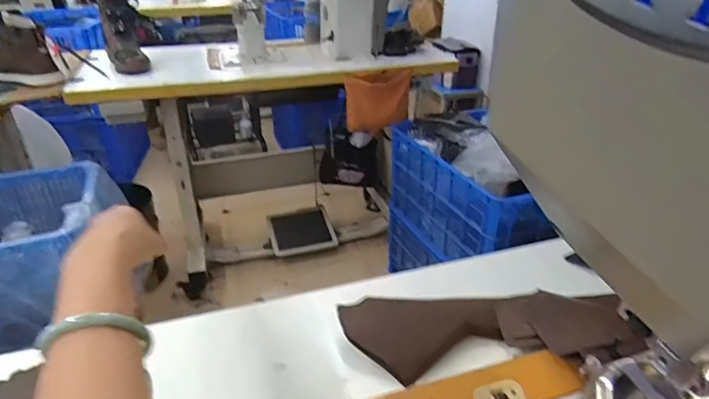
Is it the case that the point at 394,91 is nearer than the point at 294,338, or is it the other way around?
the point at 294,338

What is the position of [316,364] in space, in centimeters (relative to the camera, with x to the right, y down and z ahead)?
(-4.0, 17.3, 49.9)

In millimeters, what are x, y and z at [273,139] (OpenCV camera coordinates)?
(-473, -350, 2789)

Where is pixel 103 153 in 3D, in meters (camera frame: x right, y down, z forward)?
(-1.146, -0.211, 2.175)

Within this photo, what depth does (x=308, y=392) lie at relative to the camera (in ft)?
1.538

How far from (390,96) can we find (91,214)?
0.888 m

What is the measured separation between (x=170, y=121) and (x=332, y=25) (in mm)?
607

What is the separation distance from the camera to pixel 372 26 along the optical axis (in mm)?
1580

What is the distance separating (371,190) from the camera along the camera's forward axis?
6.788 ft

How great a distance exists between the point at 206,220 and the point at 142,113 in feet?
2.676

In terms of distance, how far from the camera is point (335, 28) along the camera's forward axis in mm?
1560

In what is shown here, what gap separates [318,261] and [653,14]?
1747mm

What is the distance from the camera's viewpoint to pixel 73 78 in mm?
1357

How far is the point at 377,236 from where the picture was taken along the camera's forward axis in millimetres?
1909

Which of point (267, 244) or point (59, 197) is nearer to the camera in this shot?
point (59, 197)

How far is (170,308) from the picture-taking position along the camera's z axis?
1635 millimetres

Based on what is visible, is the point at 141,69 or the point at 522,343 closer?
the point at 522,343

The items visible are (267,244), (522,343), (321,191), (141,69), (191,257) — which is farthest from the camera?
(321,191)

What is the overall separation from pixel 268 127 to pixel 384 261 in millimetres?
1393

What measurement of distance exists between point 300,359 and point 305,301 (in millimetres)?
93

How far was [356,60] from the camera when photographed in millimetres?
1542

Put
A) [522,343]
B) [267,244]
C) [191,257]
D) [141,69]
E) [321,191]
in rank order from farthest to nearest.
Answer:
[321,191]
[267,244]
[191,257]
[141,69]
[522,343]

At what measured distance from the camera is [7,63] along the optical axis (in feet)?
4.325
